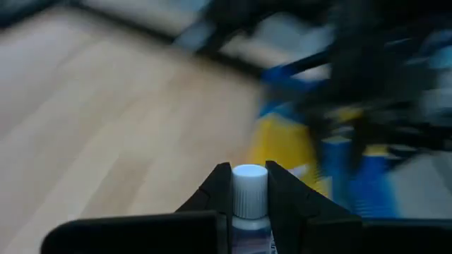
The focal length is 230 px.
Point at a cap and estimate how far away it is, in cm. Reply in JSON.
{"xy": [250, 175], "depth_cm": 9.0}
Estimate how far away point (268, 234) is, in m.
0.093
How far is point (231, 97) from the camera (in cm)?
48.1
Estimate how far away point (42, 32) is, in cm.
44.0
